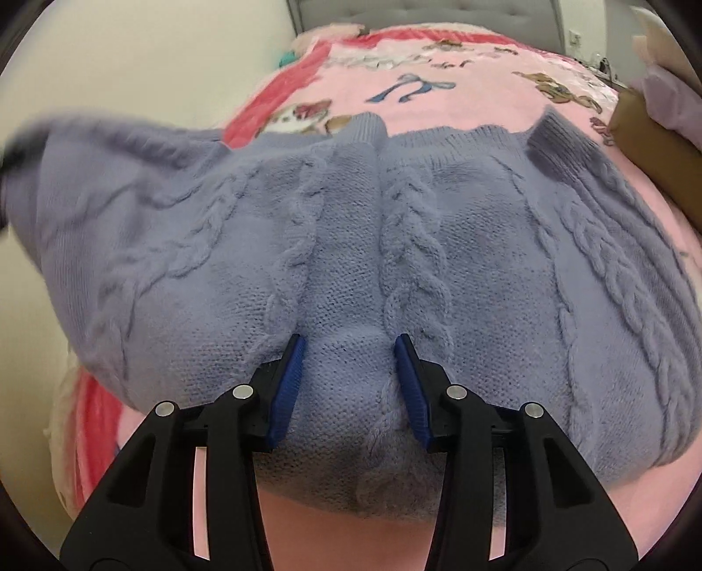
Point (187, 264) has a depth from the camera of 136 mm.
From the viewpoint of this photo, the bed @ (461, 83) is 376 mm away.
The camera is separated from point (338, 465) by 81 mm.
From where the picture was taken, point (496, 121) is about 279 mm away.
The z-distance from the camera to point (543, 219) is 123 mm.
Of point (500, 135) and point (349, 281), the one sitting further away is point (500, 135).
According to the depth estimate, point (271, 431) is 61 mm from the camera.
